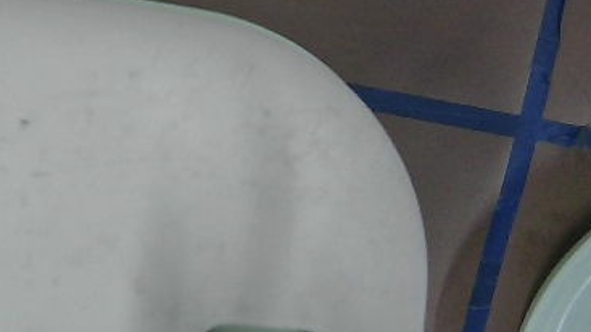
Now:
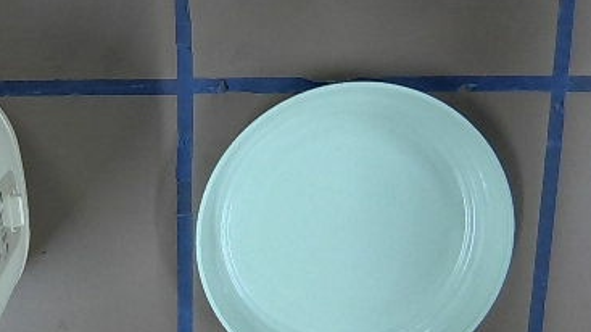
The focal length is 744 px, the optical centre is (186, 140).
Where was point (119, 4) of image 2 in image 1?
out of view
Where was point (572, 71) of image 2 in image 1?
out of view
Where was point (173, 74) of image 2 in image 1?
[515, 108]
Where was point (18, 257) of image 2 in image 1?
out of view
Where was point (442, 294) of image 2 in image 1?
out of view
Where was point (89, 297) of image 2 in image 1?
out of view
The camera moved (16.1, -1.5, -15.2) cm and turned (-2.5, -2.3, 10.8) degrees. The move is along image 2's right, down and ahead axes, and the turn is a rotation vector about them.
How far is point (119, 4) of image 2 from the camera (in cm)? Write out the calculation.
In image 1: out of view, so can't triangulate
Depth by eye ≈ 46.5 cm
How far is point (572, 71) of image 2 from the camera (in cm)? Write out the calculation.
In image 1: out of view, so can't triangulate
Depth by eye ≈ 47.4 cm
